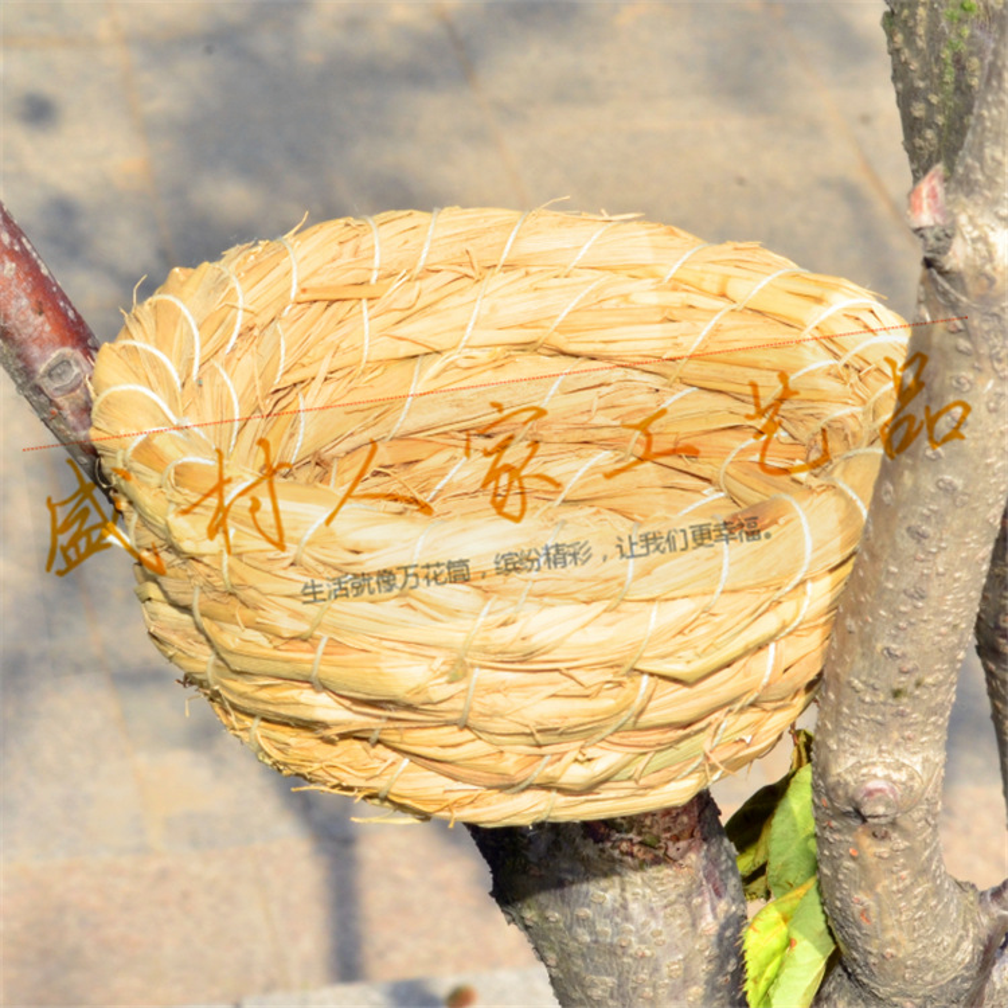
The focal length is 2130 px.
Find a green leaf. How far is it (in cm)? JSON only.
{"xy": [760, 823], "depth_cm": 31.6}
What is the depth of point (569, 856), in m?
0.30
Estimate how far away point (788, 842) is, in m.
0.31
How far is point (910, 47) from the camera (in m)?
0.28
